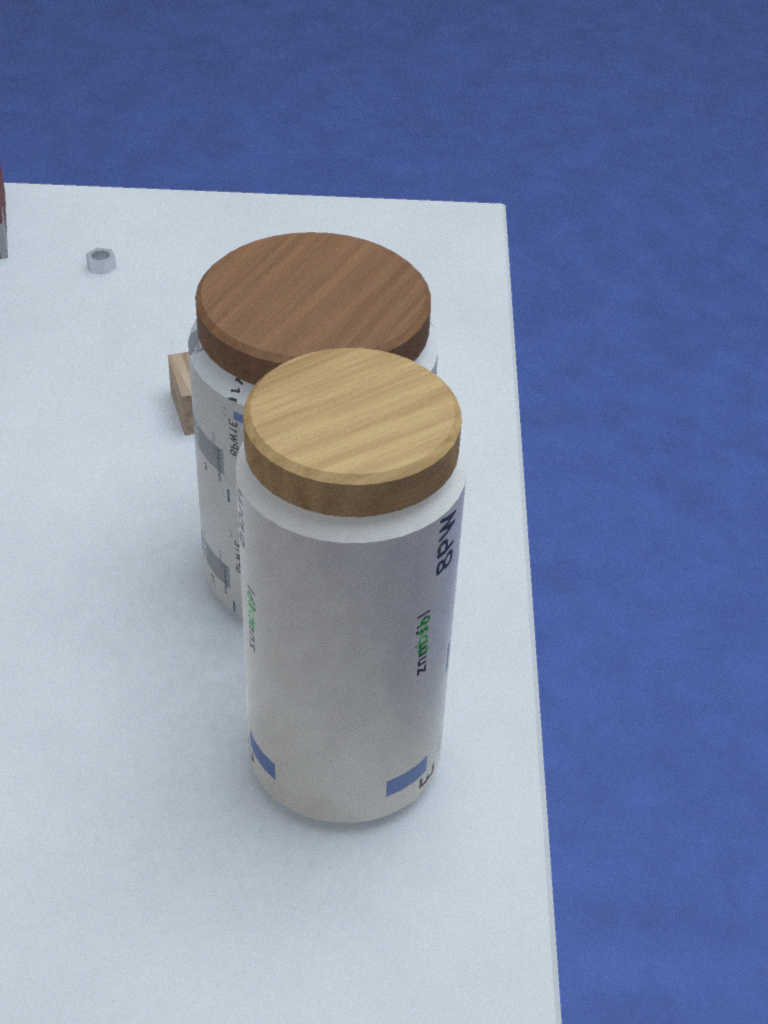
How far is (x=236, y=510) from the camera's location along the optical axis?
49.6cm

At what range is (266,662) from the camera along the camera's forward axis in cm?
42.9

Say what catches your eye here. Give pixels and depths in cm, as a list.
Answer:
- jar (348, 578): 39.1 cm

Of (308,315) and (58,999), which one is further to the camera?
(308,315)

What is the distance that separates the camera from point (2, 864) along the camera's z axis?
1.495ft

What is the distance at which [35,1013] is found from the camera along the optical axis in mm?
419

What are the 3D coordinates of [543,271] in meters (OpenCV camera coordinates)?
(0.237, -0.358, 2.167)

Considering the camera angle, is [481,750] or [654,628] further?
[654,628]

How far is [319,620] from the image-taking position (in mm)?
404

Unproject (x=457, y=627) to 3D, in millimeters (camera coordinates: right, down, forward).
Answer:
(27, 43, 538)

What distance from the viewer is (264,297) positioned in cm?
47.3

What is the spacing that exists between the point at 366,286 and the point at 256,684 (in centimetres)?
13.6

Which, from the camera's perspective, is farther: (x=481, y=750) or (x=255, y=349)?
(x=481, y=750)

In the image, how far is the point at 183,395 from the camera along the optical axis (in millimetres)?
603

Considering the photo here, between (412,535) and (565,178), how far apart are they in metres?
2.086

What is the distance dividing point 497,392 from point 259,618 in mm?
256

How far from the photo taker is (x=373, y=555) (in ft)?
1.269

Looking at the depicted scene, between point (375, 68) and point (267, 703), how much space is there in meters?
2.380
